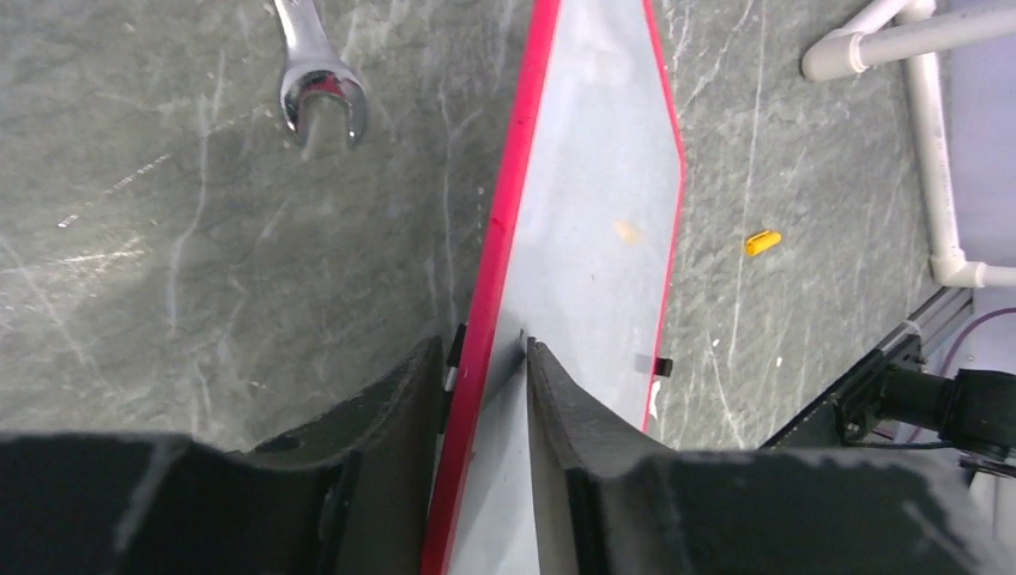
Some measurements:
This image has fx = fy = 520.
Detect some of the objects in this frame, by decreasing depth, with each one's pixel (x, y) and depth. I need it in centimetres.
1. yellow plastic plug: [764, 240], 46.4 cm
2. white pipe frame: [884, 31], 41.6 cm
3. silver wrench: [312, 67], 25.0 cm

